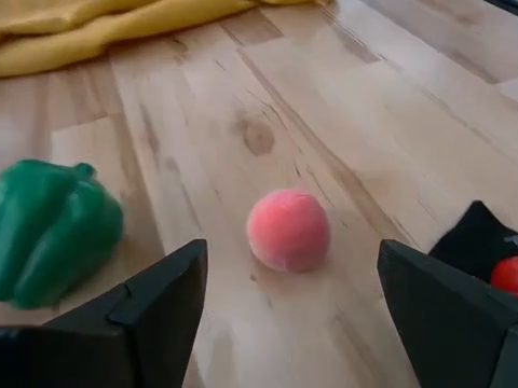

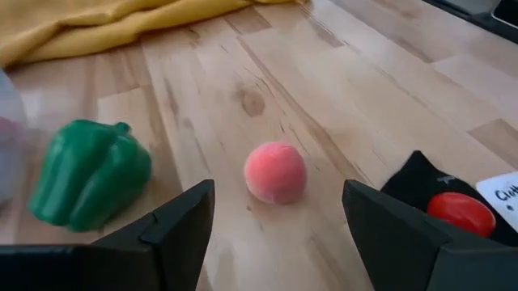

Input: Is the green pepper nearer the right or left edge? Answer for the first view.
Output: left
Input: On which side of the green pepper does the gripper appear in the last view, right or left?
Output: right
